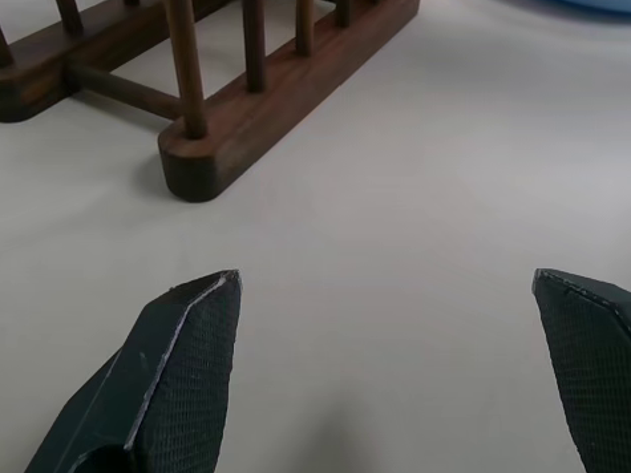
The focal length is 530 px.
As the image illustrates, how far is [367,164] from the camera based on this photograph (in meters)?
0.209

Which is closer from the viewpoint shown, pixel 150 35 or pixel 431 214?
pixel 431 214

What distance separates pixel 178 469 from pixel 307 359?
0.074 metres

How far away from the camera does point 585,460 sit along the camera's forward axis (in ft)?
0.268

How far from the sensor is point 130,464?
0.192 ft

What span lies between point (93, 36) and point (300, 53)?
0.092 metres

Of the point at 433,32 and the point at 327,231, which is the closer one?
the point at 327,231

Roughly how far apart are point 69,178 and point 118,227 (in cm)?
3.4

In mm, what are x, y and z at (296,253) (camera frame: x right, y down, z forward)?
(-6, 5, 172)

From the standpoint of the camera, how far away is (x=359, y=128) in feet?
0.743

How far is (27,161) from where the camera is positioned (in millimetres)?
199

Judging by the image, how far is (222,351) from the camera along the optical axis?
0.304 ft

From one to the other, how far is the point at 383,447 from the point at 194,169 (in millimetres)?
106

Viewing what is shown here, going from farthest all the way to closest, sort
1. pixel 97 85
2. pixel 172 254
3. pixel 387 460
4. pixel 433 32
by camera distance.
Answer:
pixel 433 32 → pixel 97 85 → pixel 172 254 → pixel 387 460

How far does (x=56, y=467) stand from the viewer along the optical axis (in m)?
0.057

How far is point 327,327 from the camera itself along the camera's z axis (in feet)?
0.491

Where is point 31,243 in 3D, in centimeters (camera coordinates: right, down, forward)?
(-8.9, 0.2, 16.8)

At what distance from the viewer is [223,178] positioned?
0.611 ft

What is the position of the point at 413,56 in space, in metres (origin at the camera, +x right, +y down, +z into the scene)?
(0.052, -0.095, 0.275)

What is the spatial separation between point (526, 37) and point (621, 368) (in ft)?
0.909

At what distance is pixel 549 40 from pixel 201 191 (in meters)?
0.231

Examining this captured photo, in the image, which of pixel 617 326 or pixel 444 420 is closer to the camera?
pixel 617 326

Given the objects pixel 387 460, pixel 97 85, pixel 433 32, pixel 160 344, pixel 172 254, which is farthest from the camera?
pixel 433 32
